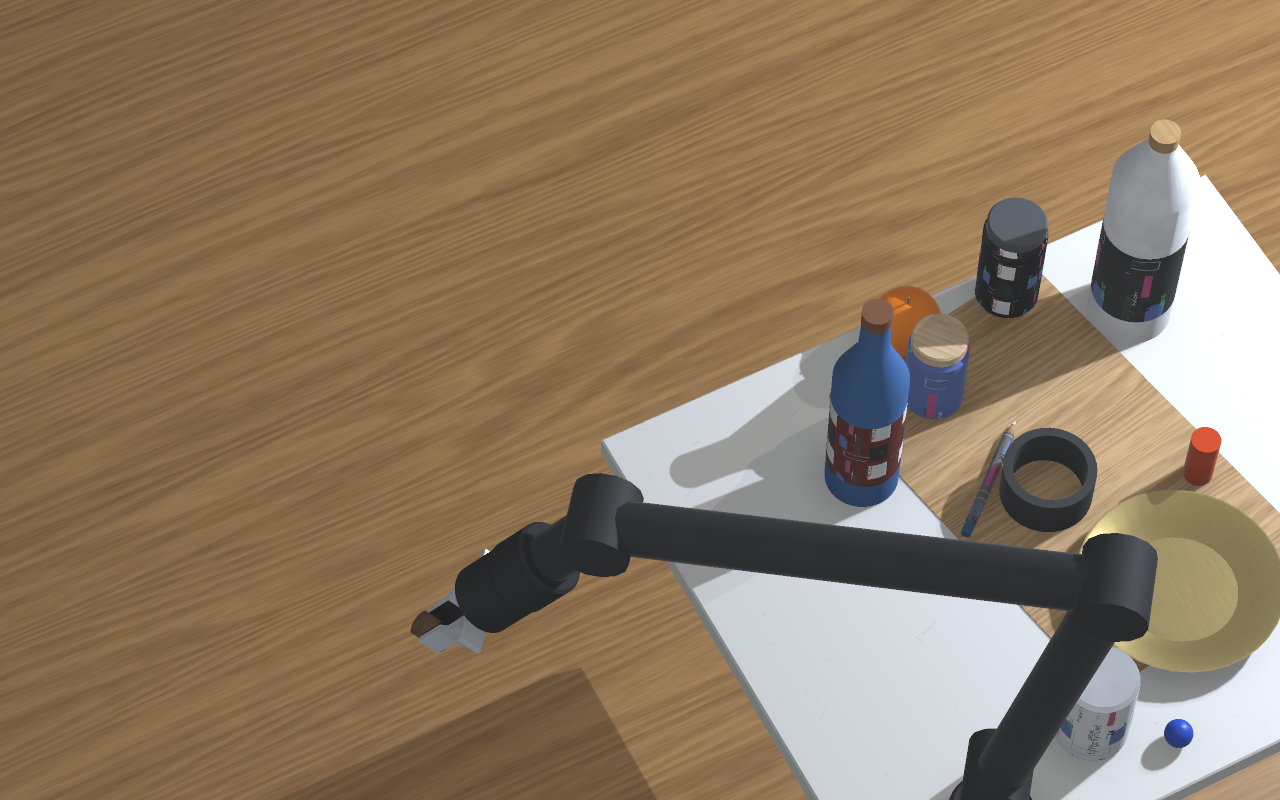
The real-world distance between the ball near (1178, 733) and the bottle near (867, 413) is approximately 0.4 m.
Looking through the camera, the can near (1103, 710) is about 3.3 m away.
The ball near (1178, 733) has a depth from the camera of 3.4 m.
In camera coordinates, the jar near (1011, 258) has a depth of 3.6 m.
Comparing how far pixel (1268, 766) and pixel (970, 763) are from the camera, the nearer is pixel (970, 763).
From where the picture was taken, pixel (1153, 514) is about 3.5 m away.
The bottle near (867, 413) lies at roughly 3.4 m from the camera.
